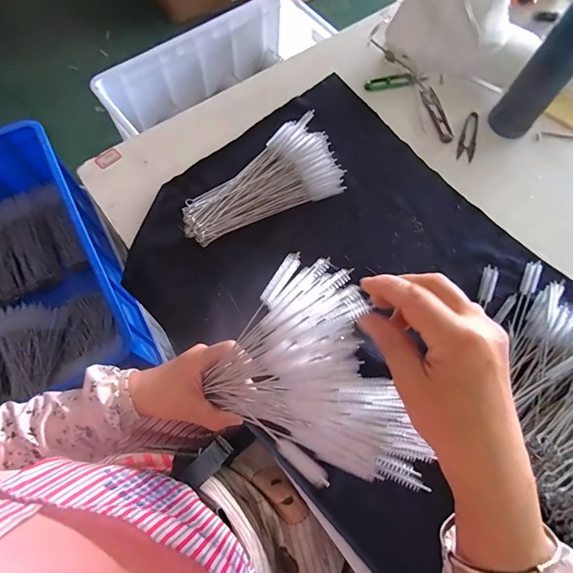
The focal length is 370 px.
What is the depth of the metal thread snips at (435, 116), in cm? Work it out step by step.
Edge pixels: (420, 81), (450, 142)
Physical size: about 11.7 cm
Apparent size = sqrt((450 - 420)^2 + (142 - 81)^2) = 68 px
Distance = focal length * physical size / apparent size = 370 * 11.7 / 68 = 63.7 cm
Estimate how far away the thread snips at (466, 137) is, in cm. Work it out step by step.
Edge pixels: (477, 113), (467, 161)
Physical size: about 8.3 cm
Apparent size = sqrt((477 - 467)^2 + (161 - 113)^2) = 49 px
Distance = focal length * physical size / apparent size = 370 * 8.3 / 49 = 62.7 cm
